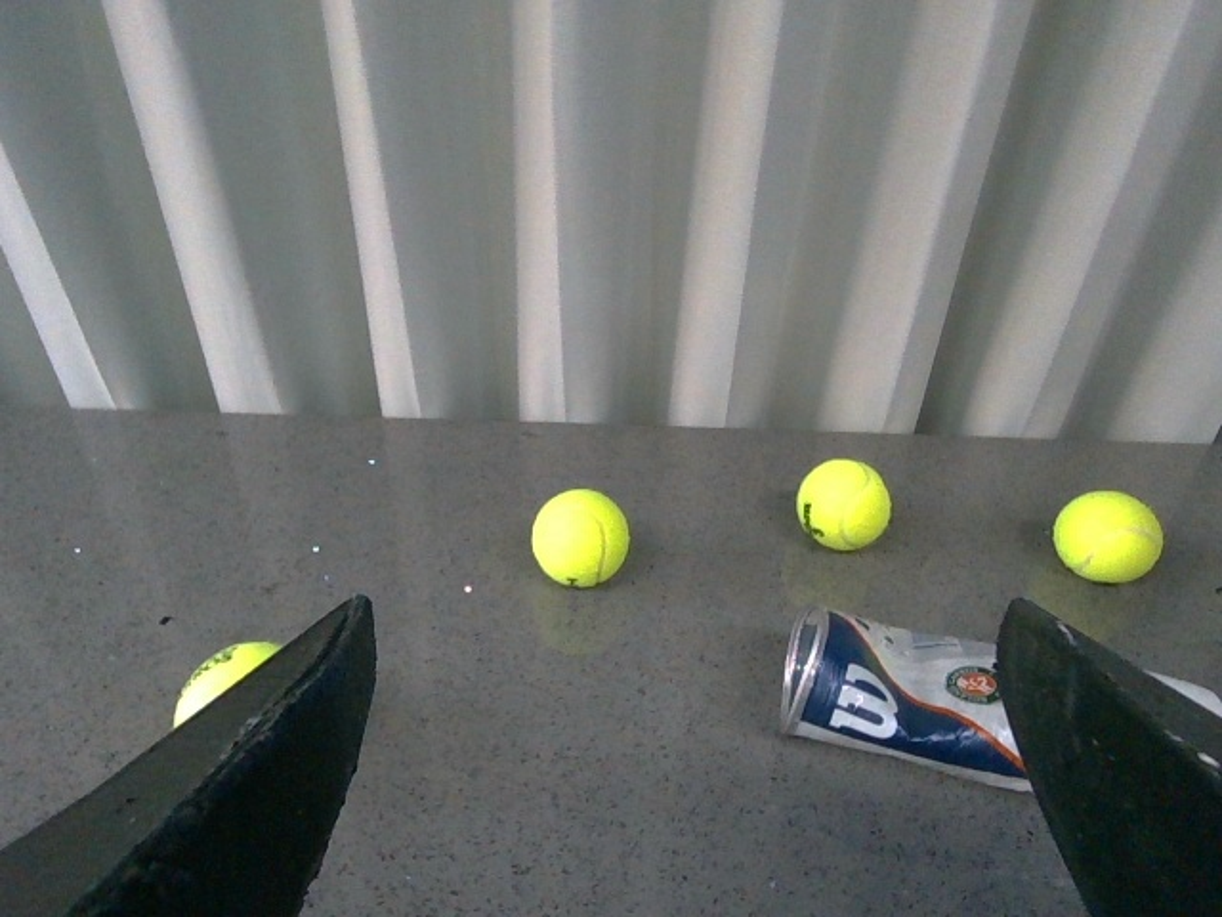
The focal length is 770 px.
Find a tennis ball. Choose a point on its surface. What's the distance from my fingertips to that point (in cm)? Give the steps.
Where the fingertips would meet: at (676, 630), depth ~ 10.2 cm
Tennis ball: at (1104, 533), depth ~ 53.4 cm
Forward = object depth - fingertip depth = 53.4 - 10.2 = 43.2 cm
Right of the fingertips ~ 34.0 cm
Down from the fingertips ~ 2.4 cm
Total distance = sqrt(forward**2 + right**2 + down**2) = sqrt(43.2**2 + 34.0**2 + 2.4**2) = 55.0 cm
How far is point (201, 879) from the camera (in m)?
0.065
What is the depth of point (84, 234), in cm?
66.2
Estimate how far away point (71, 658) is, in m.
0.456
